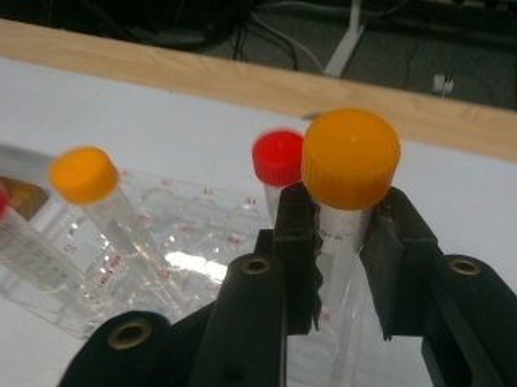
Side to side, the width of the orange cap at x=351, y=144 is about 0.017 m.
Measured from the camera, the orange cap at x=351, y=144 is 0.064 m away.
